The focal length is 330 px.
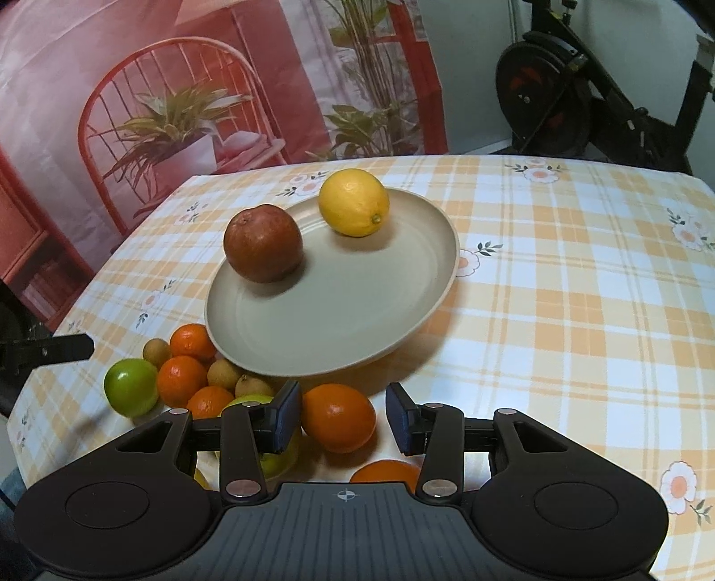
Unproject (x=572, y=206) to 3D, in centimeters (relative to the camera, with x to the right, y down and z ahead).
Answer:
(20.8, -9.6, 23.8)

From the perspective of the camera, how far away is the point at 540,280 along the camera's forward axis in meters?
0.20

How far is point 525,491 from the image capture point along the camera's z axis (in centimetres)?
5.2

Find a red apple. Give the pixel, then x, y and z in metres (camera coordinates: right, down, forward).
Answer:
(262, 244), at (-0.059, -0.051, 0.240)

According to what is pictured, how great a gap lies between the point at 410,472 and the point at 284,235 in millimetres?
189

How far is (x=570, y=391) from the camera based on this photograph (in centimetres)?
14.9

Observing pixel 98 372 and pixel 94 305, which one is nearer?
pixel 98 372

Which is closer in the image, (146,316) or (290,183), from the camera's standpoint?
(146,316)

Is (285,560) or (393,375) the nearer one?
(285,560)

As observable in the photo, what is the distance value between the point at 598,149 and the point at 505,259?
1.10 meters

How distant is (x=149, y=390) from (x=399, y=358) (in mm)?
181

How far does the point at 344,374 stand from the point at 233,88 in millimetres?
664

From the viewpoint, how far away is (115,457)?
0.191 ft

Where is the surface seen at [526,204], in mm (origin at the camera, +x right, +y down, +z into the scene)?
(165, -97, 256)

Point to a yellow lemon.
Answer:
(354, 202)

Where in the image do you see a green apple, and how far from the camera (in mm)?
(131,387), 204 mm

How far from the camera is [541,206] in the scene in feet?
0.82

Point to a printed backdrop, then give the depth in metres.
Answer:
[179,90], 0.500 metres

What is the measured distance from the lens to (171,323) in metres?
0.29

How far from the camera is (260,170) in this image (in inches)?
19.39

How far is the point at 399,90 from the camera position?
0.73 meters

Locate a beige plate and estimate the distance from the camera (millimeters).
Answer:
[358,322], 224 millimeters

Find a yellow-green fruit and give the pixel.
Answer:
(277, 456)
